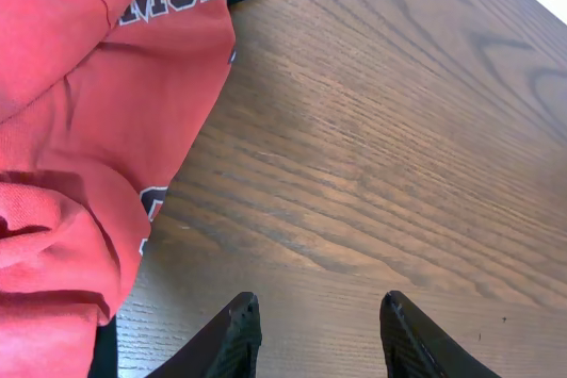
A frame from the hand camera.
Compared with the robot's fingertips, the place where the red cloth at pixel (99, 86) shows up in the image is higher.
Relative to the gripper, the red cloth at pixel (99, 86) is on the left.
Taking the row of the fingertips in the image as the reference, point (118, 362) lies below it.
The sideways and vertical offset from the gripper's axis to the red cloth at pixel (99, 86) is 11 centimeters to the left and 4 centimeters up.
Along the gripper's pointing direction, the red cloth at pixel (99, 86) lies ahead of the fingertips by 11 centimeters.
